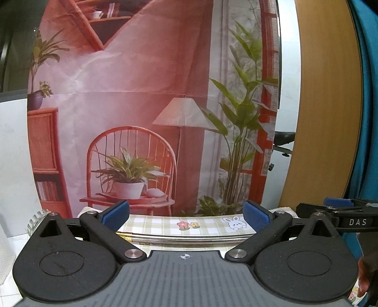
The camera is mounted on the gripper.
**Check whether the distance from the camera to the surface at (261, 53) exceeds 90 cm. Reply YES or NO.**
NO.

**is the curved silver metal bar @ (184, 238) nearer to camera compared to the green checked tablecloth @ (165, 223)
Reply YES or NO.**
YES.

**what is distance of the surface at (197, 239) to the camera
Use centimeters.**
48.5 cm.

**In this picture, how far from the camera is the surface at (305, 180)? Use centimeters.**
62.4 cm.

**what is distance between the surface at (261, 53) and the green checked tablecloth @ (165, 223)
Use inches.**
33.0 in.

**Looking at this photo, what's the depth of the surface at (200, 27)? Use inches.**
22.6 in.

